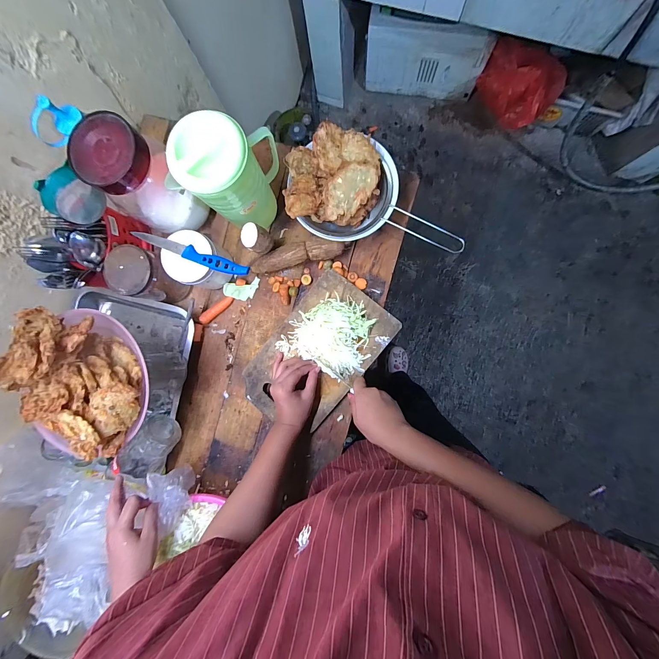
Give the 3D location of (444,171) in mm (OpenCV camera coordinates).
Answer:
(501, -686, 1291)

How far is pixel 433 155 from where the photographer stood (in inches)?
51.69

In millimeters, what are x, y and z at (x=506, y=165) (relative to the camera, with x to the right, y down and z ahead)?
(764, -708, 1280)

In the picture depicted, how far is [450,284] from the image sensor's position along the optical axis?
128.9 cm

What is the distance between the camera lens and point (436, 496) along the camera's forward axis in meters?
0.283

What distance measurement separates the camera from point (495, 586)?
207 mm

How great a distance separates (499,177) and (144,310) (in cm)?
144.2

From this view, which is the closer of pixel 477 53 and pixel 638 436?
pixel 477 53

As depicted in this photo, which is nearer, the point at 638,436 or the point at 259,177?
the point at 259,177

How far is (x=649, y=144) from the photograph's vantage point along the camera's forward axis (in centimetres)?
110.9

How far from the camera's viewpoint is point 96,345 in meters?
0.451

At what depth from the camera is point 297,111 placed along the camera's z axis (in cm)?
110.8

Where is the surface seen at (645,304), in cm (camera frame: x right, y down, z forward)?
(131.4, -10.2, 123.3)

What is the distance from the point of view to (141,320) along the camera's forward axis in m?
0.622

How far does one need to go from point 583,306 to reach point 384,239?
1.188m

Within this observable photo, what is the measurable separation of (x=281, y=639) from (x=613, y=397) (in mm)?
1602

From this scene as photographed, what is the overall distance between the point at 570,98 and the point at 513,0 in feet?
1.889

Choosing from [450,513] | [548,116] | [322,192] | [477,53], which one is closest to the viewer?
[450,513]

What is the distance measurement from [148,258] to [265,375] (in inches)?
11.15

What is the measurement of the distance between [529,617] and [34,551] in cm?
78.5

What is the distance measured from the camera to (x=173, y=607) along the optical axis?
0.797 ft

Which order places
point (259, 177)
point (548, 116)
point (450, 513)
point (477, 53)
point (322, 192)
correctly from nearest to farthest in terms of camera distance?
1. point (450, 513)
2. point (259, 177)
3. point (322, 192)
4. point (477, 53)
5. point (548, 116)

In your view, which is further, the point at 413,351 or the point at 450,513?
the point at 413,351
